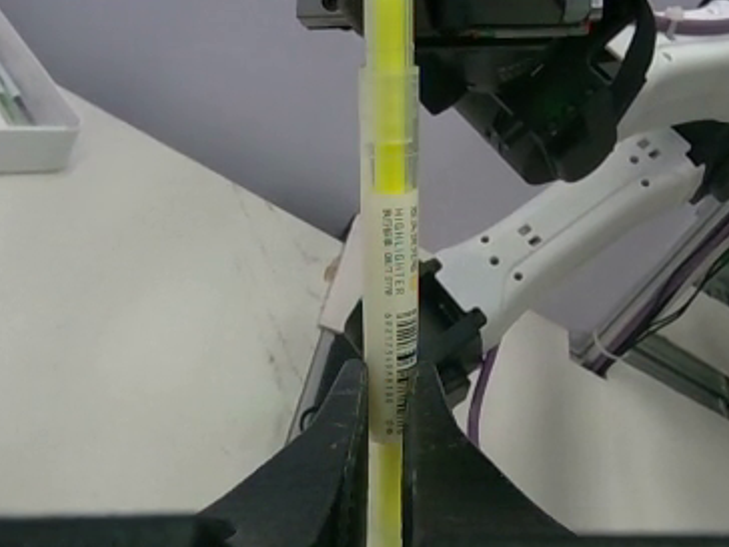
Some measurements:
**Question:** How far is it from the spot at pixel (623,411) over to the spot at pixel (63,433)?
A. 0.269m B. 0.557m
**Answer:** B

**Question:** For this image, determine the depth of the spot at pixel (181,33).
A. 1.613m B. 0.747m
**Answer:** B

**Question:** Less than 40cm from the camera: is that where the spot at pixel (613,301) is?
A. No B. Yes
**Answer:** A

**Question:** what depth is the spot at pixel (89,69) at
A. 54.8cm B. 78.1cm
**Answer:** B

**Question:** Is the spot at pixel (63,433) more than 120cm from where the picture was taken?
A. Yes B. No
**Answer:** B

